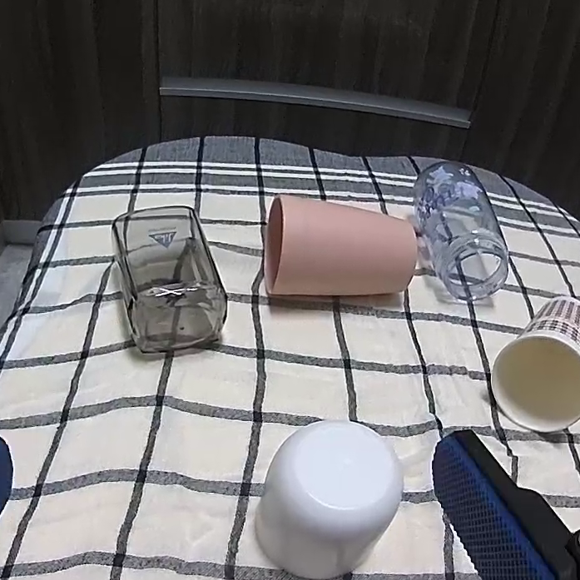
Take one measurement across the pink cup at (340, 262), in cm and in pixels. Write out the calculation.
Real span ≈ 6.8 cm
Opposite edges: (340, 204), (340, 297)
Span in pixels = 297 − 204 = 93 px
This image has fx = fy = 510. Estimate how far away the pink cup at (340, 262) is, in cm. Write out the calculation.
Distance from the camera = focal length × real span ÷ span in pixels = 510 × 6.8 ÷ 93 = 37.3 cm
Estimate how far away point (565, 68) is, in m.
0.725
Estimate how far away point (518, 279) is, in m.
0.412
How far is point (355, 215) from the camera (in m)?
0.359
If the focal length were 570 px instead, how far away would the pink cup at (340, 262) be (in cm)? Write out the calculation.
Distance from the camera = focal length × real span ÷ span in pixels = 570 × 6.8 ÷ 93 = 41.7 cm
